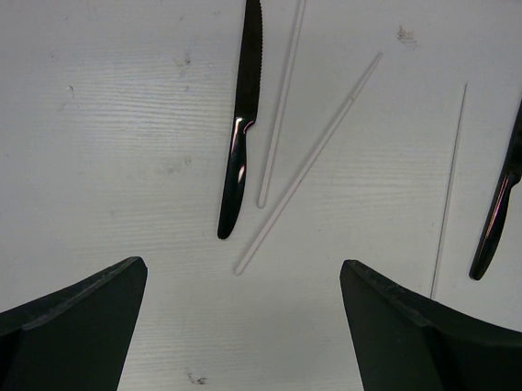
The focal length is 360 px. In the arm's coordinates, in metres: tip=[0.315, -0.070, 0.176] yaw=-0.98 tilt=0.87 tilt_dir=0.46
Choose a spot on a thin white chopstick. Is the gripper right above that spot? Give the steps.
Thin white chopstick: at (349, 100)
Spot straight below the gripper: (221, 240)
Offset right in the picture ~ 0.112 m
Offset up in the picture ~ 0.124 m
Picture right, in the arm's axes = (cos(yaw), sin(yaw)) = (cos(-0.98), sin(-0.98)) = (0.557, -0.830)
Picture up, in the arm's axes = (-sin(yaw), cos(yaw)) = (0.830, 0.557)
Move = offset right * picture right + offset up * picture up = 0.112 * (0.557, -0.830) + 0.124 * (0.830, 0.557) = (0.165, -0.024) m
Goal = tip + move = (0.315, -0.070) + (0.165, -0.024) = (0.480, -0.094) m
Distance to move = sqrt(0.165**2 + (-0.024)**2) = 0.167 m
Lined up (within 0.02 m)? 0.167 >= 0.02, so no
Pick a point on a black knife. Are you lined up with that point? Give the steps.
Black knife: at (511, 174)
Spot straight below the gripper: (221, 240)
Offset right in the picture ~ 0.273 m
Offset up in the picture ~ 0.062 m
Picture right, in the arm's axes = (cos(yaw), sin(yaw)) = (cos(-0.98), sin(-0.98)) = (0.557, -0.830)
Picture up, in the arm's axes = (-sin(yaw), cos(yaw)) = (0.830, 0.557)
Move = offset right * picture right + offset up * picture up = 0.273 * (0.557, -0.830) + 0.062 * (0.830, 0.557) = (0.204, -0.192) m
Goal = tip + move = (0.315, -0.070) + (0.204, -0.192) = (0.519, -0.262) m
Distance to move = sqrt(0.204**2 + (-0.192)**2) = 0.280 m
Lined up (within 0.02 m)? 0.280 >= 0.02, so no
